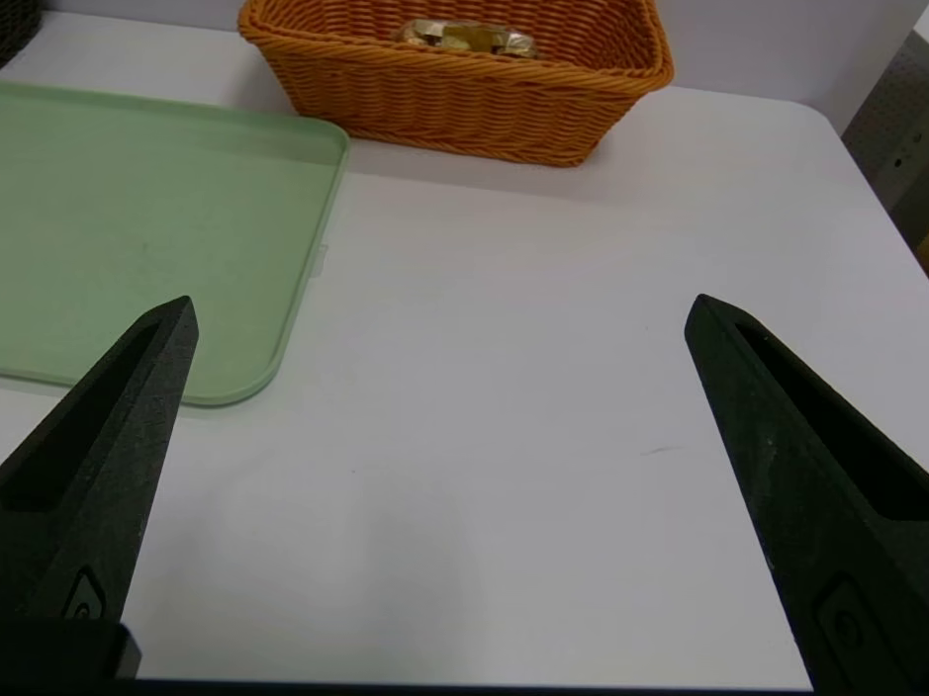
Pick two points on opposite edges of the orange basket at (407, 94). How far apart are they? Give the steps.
True span ≈ 26.5 cm
Edges: (276, 75), (672, 75)
Span in the image = 672 - 276 = 396 px
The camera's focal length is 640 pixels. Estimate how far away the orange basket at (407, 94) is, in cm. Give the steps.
Depth = focal length * true span / span in the image = 640 * 26.5 / 396 = 42.8 cm
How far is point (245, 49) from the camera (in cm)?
57.7
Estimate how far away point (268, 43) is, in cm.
41.4
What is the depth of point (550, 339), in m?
0.365
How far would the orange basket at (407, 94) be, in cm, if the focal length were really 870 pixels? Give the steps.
Depth = focal length * true span / span in the image = 870 * 26.5 / 396 = 58.2 cm
